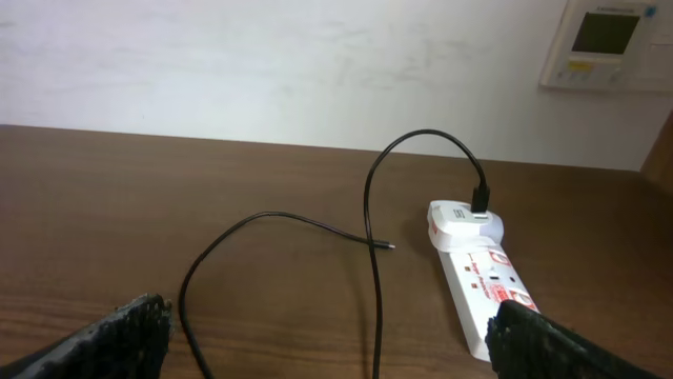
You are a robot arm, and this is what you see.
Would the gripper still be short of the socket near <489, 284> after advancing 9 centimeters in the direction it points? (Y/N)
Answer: Y.
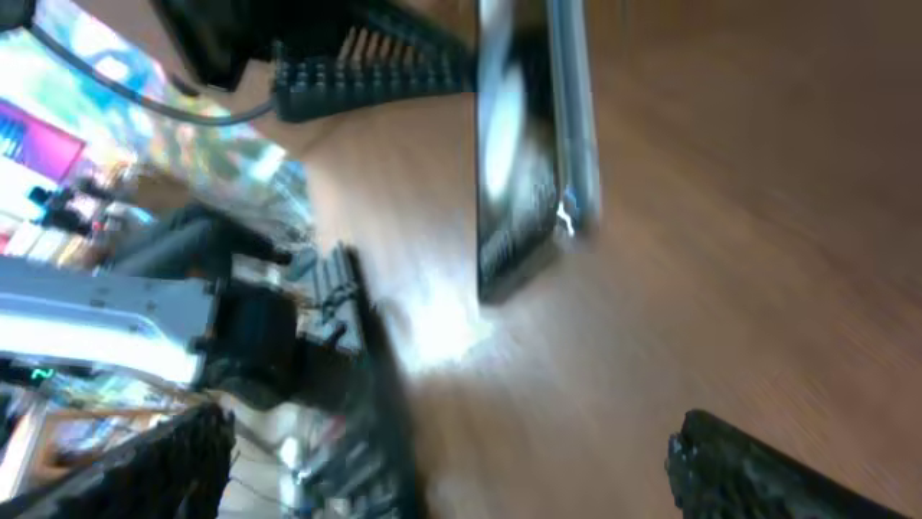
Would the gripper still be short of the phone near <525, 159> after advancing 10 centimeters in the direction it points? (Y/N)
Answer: N.
